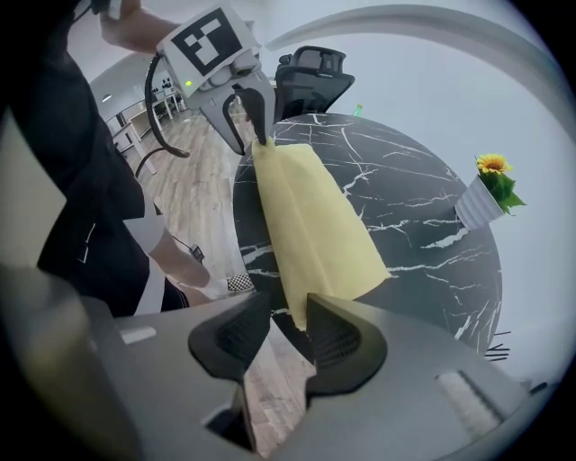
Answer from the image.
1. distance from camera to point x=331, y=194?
about 7 in
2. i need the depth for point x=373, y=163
about 9 in
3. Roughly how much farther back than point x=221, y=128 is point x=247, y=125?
about 71 in
